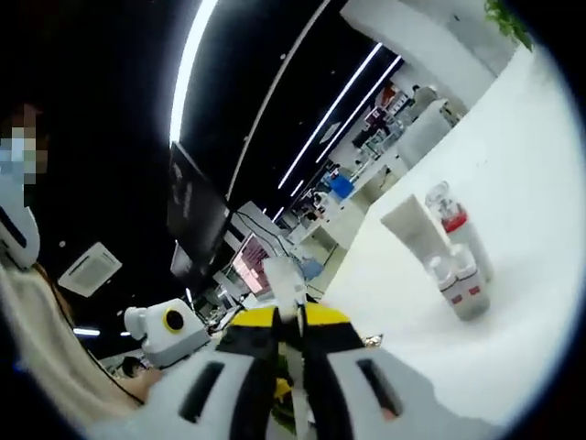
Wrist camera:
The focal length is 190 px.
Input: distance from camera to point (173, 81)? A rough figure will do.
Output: Point (173, 81) lies at roughly 118 cm from the camera.
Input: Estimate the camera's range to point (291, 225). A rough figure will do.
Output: From where the picture was taken, point (291, 225) is about 522 cm away.
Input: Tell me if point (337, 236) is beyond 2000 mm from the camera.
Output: yes
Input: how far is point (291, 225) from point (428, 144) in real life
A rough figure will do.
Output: Measured point to point, point (428, 144) and point (291, 225) are 448 cm apart.
